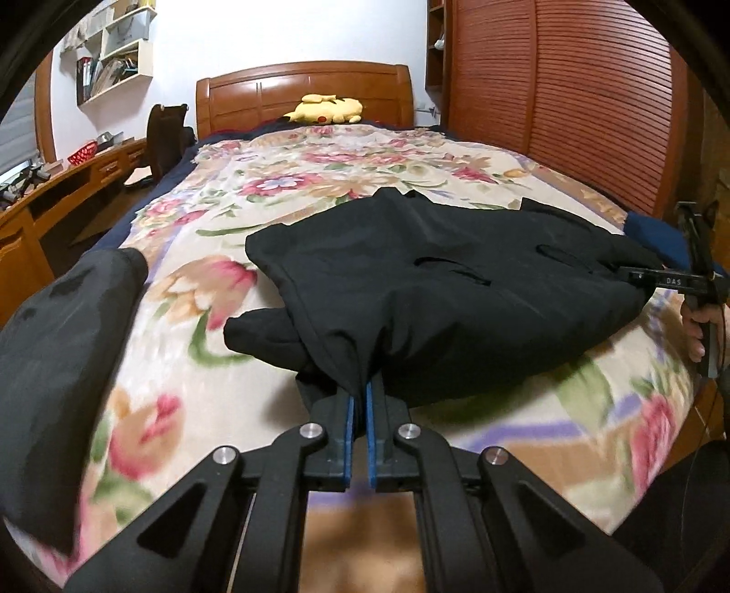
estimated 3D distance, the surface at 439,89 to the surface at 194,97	1675 mm
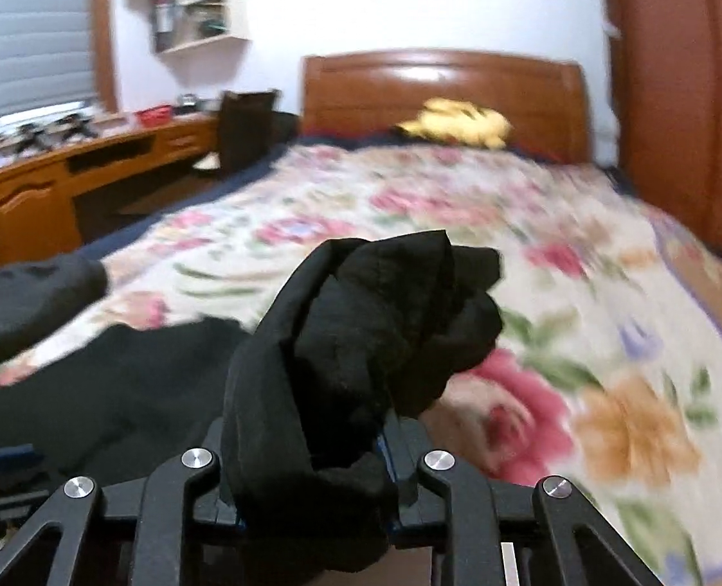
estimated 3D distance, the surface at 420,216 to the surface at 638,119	1111 mm
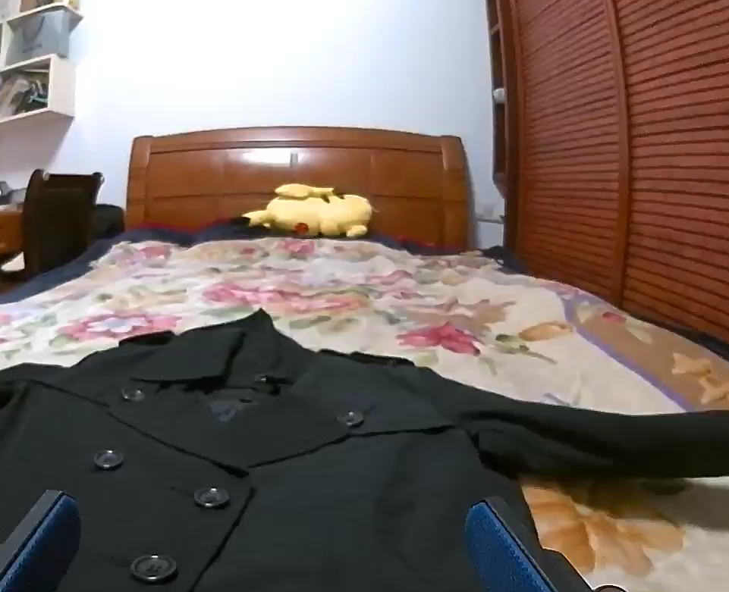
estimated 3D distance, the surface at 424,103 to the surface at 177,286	1454 mm
